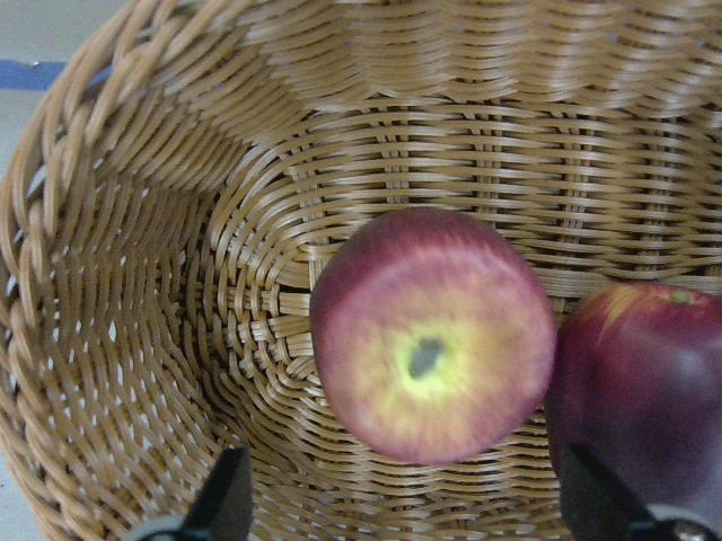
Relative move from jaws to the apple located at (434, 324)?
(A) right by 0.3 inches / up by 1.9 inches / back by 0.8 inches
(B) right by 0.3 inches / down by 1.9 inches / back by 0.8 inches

A

